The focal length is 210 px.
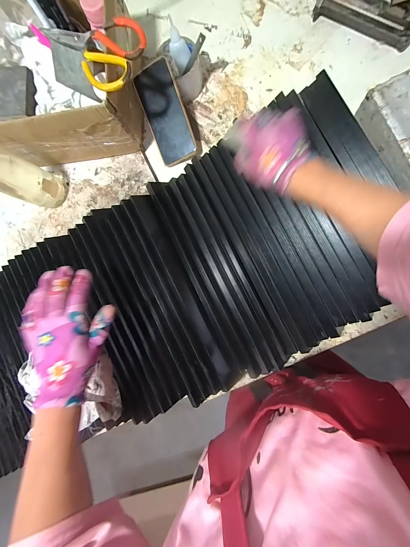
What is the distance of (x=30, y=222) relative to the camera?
19.96 inches

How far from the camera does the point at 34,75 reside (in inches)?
16.79

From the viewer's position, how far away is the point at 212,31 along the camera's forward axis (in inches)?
17.92

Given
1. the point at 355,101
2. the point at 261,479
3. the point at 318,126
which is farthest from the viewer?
the point at 355,101

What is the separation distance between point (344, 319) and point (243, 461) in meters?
0.258

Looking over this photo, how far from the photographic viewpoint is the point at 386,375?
1.592 feet

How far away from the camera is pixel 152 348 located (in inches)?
15.37

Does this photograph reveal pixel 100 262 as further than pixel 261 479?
Yes

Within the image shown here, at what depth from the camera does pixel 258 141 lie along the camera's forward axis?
30.3 centimetres

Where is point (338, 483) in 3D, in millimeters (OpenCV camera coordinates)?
(107, 168, 170)

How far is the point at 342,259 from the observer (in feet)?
1.149

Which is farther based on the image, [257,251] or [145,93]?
[145,93]

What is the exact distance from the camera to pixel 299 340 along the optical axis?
35.6cm

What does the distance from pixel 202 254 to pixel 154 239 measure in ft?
0.315

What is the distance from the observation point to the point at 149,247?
39.8cm

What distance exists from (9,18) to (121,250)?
48.1 centimetres

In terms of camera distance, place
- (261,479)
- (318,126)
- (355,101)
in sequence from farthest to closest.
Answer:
(355,101) > (318,126) > (261,479)

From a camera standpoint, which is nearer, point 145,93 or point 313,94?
point 313,94

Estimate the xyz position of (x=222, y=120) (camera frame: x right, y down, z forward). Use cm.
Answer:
(3.8, -32.2, 44.6)

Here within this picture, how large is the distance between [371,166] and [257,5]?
1.399 ft

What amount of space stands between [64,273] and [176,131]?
1.116 feet

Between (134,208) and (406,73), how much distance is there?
1.610ft

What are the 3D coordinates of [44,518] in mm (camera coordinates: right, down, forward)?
(-180, 276, 239)
